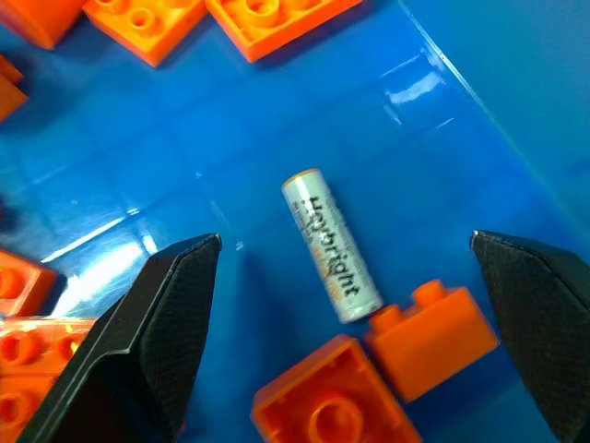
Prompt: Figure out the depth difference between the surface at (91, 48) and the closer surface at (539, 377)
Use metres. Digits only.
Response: 0.059

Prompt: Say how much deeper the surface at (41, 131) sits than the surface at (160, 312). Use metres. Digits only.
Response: 0.060

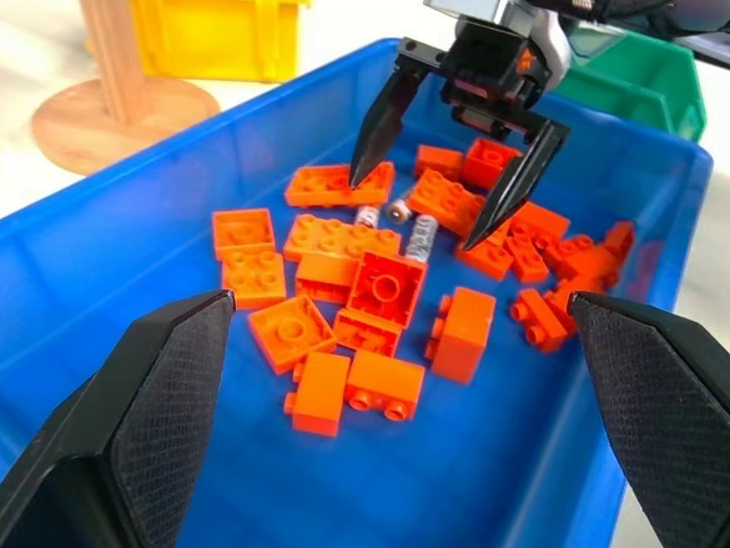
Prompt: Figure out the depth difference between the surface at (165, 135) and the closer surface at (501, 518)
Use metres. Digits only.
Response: 0.149

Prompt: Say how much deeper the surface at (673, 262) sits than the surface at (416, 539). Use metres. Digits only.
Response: 0.042

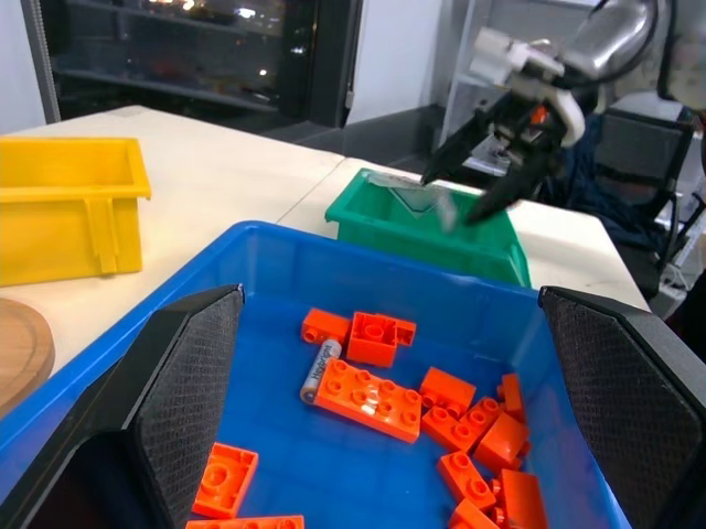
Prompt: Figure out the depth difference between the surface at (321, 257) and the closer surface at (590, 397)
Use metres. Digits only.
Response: 0.235

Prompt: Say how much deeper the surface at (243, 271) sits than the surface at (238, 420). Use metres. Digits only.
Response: 0.083

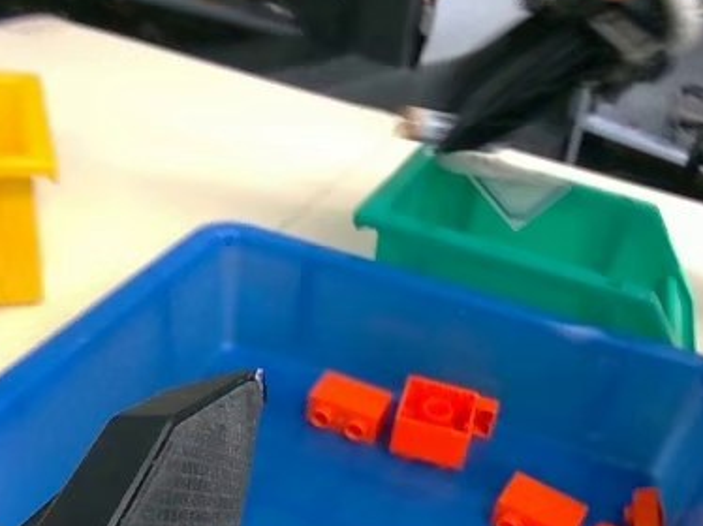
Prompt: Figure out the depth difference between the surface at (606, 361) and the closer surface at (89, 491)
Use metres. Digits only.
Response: 0.229

